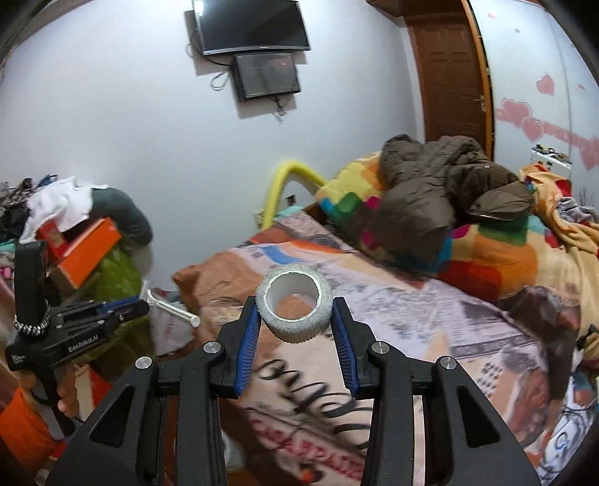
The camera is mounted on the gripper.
Find a grey tape roll and give the pixel.
<294, 307>

Point to the bed.
<430, 329>

Which is the more distant of the brown jacket and point <380, 112>?
point <380, 112>

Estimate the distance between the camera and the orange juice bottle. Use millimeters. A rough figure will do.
can't see any orange juice bottle

